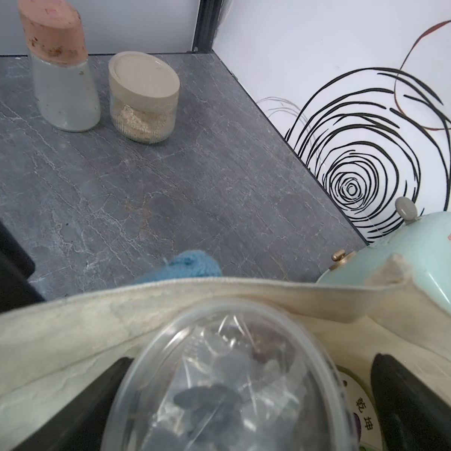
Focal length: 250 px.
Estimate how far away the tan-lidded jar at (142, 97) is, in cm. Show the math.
Actual size: about 7.8 cm
Opposite edges: (110, 97), (177, 97)
Apparent size = 177 - 110 = 67 px
Depth = focal length * actual size / apparent size = 250 * 7.8 / 67 = 29.1 cm
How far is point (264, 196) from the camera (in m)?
0.394
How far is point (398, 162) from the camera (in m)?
0.395
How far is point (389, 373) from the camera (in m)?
0.083
